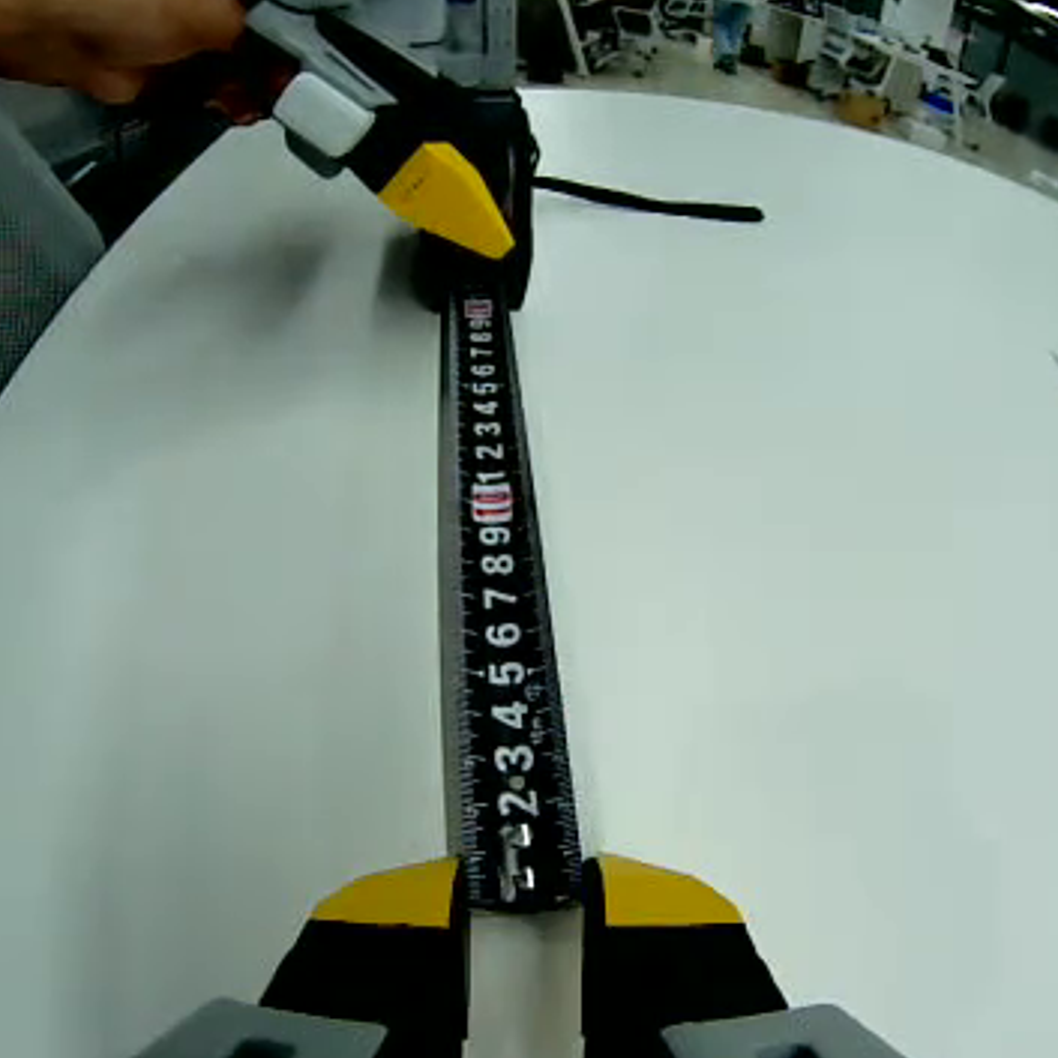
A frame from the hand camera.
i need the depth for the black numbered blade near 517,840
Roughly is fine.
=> 4 inches
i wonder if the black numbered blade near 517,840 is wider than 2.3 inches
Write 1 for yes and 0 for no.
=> 0
